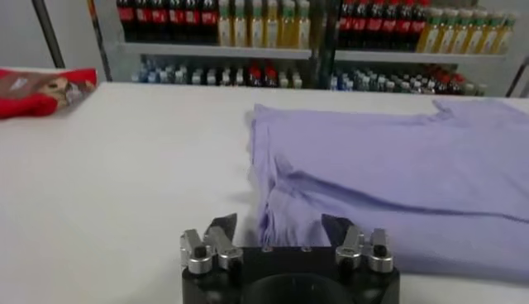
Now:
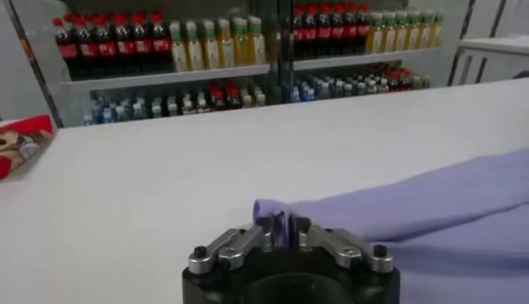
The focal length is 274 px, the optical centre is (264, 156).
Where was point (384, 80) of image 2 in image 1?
[432, 83]
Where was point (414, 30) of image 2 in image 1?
[477, 32]
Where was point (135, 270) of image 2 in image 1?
[131, 204]
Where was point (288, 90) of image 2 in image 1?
[326, 79]
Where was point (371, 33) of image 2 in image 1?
[426, 30]
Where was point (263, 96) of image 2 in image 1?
[300, 81]
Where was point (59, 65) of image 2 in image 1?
[116, 26]
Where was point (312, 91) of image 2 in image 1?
[351, 83]
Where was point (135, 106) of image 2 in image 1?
[177, 73]
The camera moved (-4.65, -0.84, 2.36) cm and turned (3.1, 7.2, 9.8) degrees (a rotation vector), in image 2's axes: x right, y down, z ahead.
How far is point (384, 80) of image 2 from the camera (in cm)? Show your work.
Same point in image 1: (432, 83)
Lens distortion: small
With the camera's turn undone = (432, 83) rotated by (-3.1, -7.2, -9.8) degrees = (374, 80)
Disparity in x = 374 - 384 = -10 px
Pixels from centre = 374 - 264 = 110 px
Depth = (focal length * move right - pixels from centre * move ahead) / disparity = (274 * (-4.65) - 110 * 2.36) / (-10) = (-1274.1 - 259.6) / (-10) = -1533.7 / (-10) = 153.4 cm
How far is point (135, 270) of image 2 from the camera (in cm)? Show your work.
Same point in image 1: (131, 204)
Lens distortion: small
With the camera's turn undone = (131, 204) rotated by (-3.1, -7.2, -9.8) degrees = (96, 251)
Disparity in x = 96 - 135 = -39 px
Pixels from centre = 96 - 264 = -168 px
Depth = (focal length * move right - pixels from centre * move ahead) / disparity = (274 * (-4.65) - (-168) * 2.36) / (-39) = (-1274.1 - (-396.48)) / (-39) = -877.62 / (-39) = 22.5 cm
